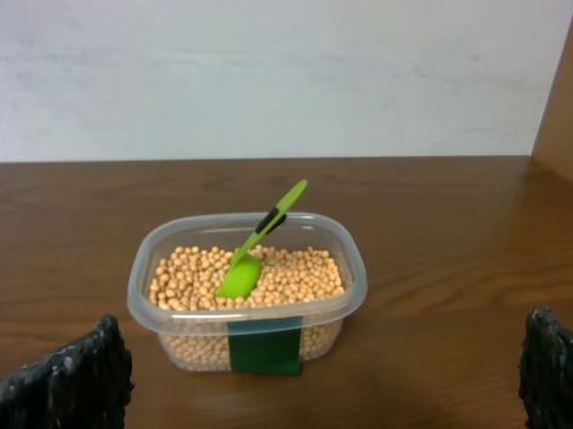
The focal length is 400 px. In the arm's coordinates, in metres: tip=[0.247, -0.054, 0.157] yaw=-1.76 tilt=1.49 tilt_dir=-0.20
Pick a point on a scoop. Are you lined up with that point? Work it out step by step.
Scoop: pixel (243, 274)
Going straight down, the gripper lands: below the picture
Offset right in the picture ≈ -0.054 m
Offset up in the picture ≈ 0.183 m
Picture right, in the arm's axes = (cos(yaw), sin(yaw)) = (cos(-1.76), sin(-1.76)) = (-0.188, -0.982)
Picture up, in the arm's axes = (-sin(yaw), cos(yaw)) = (0.982, -0.188)
Move = offset right * picture right + offset up * picture up = -0.054 * (-0.188, -0.982) + 0.183 * (0.982, -0.188) = (0.190, 0.019) m
Target = tip + move = (0.247, -0.054) + (0.190, 0.019) = (0.437, -0.035) m
Length of the move = sqrt(0.190^2 + 0.019^2) = 0.191 m
Lined up (within 0.02 m)? 0.191 >= 0.02, so no
